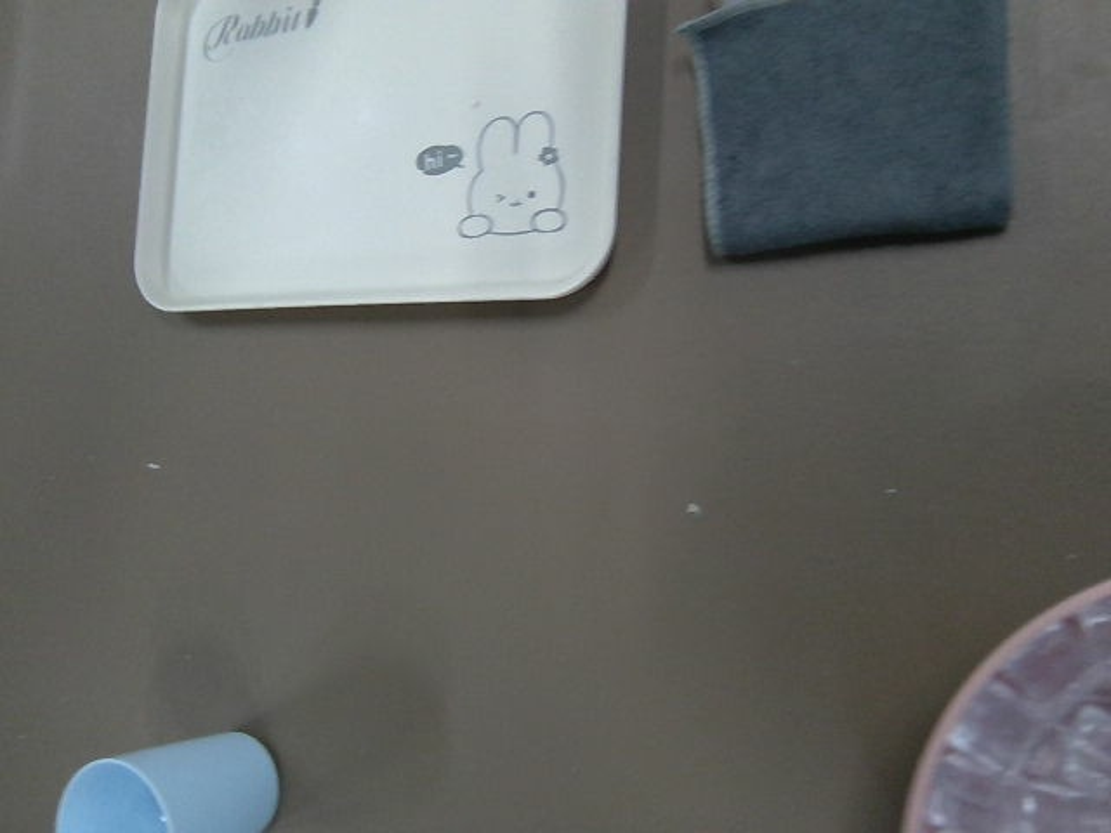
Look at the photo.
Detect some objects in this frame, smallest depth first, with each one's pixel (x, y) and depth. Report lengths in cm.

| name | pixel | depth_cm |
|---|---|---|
| pink round bowl | [1023, 745] | 25.7 |
| dark gray cloth | [825, 120] | 34.8 |
| light blue cup | [224, 783] | 40.1 |
| white rectangular tray | [297, 151] | 46.6 |

